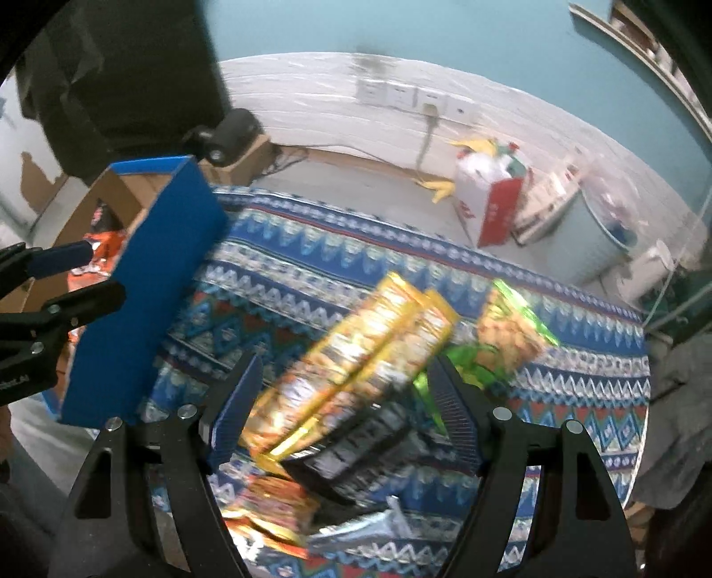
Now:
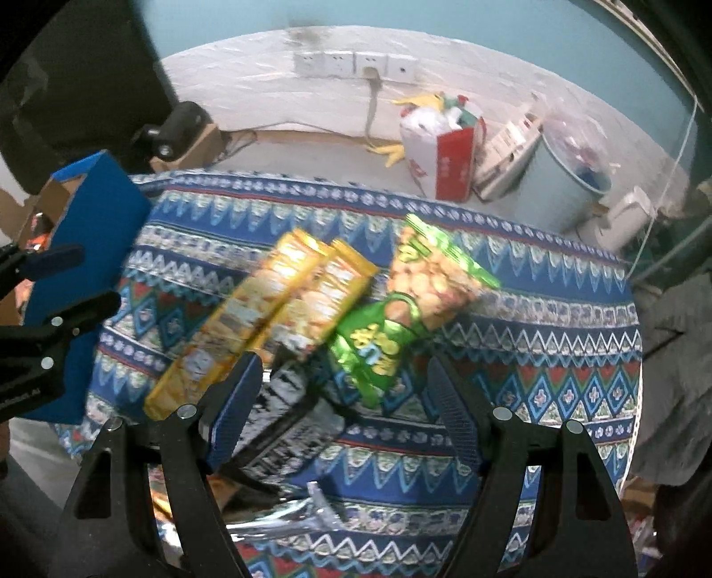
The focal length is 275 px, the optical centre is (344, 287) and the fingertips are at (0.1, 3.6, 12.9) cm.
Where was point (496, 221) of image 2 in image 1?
[550, 282]
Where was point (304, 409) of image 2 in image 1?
[402, 435]
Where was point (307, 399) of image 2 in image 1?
[406, 427]
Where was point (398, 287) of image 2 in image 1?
[488, 340]
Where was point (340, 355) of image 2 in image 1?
[421, 388]
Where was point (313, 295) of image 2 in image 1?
[412, 338]
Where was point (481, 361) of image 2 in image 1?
[528, 399]
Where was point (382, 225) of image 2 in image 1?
[463, 278]
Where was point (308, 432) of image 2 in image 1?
[400, 454]
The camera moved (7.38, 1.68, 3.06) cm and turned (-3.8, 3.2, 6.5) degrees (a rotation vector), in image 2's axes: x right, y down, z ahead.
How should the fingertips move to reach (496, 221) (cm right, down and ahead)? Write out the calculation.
In image 1: (550, 282)
Lens distortion: too large to triangulate
Estimated depth ≈ 23.9 cm
Right of the camera ≈ 15.2 cm
Down from the camera ≈ -6.6 cm
Offset = (right, down, depth) − fingertips = (15.2, -6.6, 23.9) − (0.1, 3.6, 12.9) = (15.1, -10.2, 11.0) cm
Between the fingers? no
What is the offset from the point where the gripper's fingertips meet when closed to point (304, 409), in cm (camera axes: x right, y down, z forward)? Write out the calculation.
In image 1: (402, 435)
Lens distortion: too large to triangulate
Estimated depth ≈ 17.0 cm
Right of the camera ≈ -2.7 cm
Down from the camera ≈ 8.1 cm
Offset = (right, down, depth) − fingertips = (-2.7, 8.1, 17.0) − (0.1, 3.6, 12.9) = (-2.8, 4.5, 4.1) cm
Between the fingers? no
